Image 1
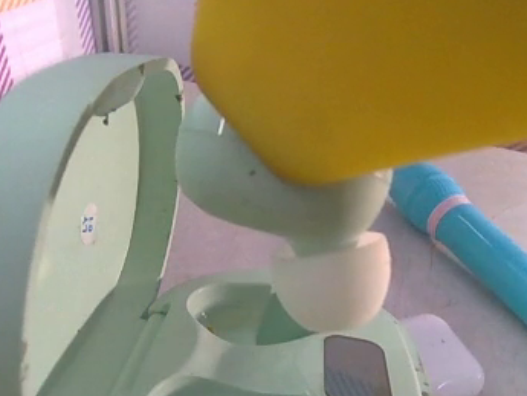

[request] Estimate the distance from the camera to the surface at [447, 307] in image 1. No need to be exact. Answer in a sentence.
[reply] Its depth is about 39 cm.
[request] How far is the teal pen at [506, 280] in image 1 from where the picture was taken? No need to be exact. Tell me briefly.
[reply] Around 38 cm.
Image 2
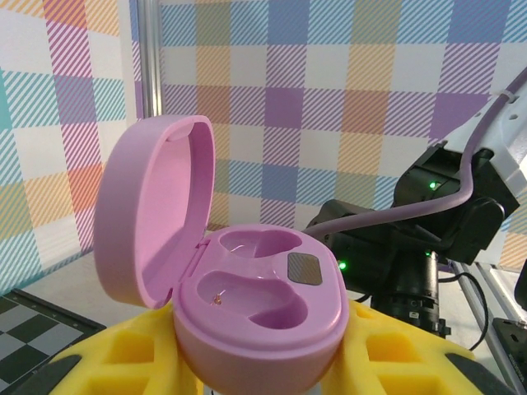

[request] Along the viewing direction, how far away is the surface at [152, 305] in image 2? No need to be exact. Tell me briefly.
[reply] Roughly 7 cm from the viewpoint.
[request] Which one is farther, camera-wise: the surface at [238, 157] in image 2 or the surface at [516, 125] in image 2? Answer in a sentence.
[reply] The surface at [238, 157] in image 2 is the farther one.
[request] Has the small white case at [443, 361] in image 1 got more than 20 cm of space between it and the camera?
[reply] Yes
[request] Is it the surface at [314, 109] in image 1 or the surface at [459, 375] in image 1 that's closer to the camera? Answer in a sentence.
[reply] The surface at [314, 109] in image 1 sits closer.
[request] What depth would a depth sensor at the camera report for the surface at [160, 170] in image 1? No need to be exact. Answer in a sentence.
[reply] It's roughly 10 cm from the lens.
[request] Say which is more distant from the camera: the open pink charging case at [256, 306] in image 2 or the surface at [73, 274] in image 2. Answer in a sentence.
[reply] My answer is the surface at [73, 274] in image 2.
